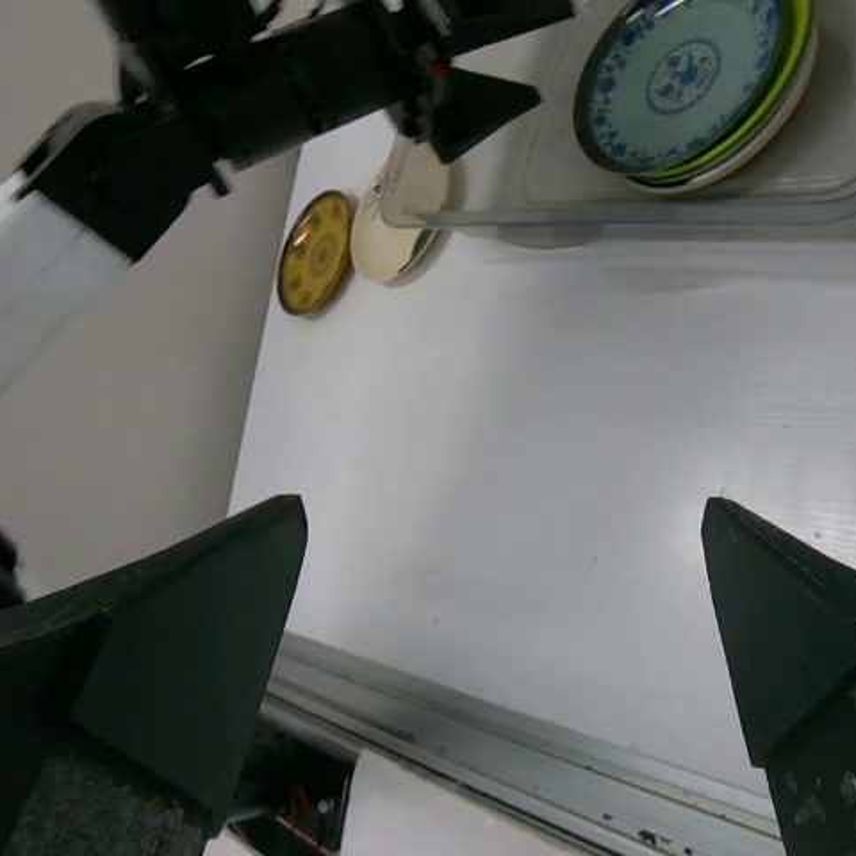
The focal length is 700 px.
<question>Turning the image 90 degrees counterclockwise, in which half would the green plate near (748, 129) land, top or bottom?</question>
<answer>Top.</answer>
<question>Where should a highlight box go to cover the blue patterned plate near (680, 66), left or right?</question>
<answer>Right.</answer>
